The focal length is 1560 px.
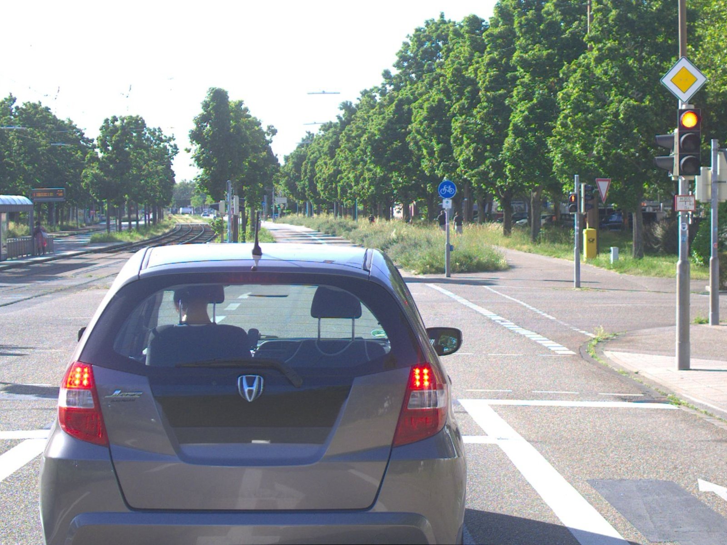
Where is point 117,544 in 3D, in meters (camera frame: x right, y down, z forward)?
(-0.90, 0.99, 5.67)

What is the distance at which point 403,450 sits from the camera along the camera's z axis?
578 cm

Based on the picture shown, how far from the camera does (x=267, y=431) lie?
19.0 ft

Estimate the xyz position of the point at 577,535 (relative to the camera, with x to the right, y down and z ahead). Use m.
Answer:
(1.15, 1.40, 8.35)

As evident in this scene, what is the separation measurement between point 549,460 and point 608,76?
155 feet

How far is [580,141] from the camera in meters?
55.5

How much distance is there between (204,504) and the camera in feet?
18.5

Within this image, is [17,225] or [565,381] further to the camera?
[17,225]

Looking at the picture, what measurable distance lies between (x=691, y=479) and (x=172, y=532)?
18.6 feet

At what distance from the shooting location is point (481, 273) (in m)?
52.5

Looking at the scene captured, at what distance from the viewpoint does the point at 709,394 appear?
16506 mm

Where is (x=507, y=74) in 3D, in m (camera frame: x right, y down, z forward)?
(7.09, -9.68, 76.50)

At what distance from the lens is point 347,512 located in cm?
570

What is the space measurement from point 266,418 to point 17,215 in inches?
2651

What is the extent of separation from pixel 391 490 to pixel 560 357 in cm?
1597

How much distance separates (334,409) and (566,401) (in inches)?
404

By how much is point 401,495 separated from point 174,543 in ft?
2.77

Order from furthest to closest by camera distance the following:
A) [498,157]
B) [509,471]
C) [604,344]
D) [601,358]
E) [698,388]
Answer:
[498,157] > [604,344] > [601,358] > [698,388] > [509,471]

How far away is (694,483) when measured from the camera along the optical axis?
406 inches

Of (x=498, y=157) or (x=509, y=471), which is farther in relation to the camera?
(x=498, y=157)

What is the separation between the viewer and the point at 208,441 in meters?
5.76

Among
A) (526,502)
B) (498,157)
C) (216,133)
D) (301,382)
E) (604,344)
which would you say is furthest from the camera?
(498,157)

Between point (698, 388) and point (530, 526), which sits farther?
point (698, 388)
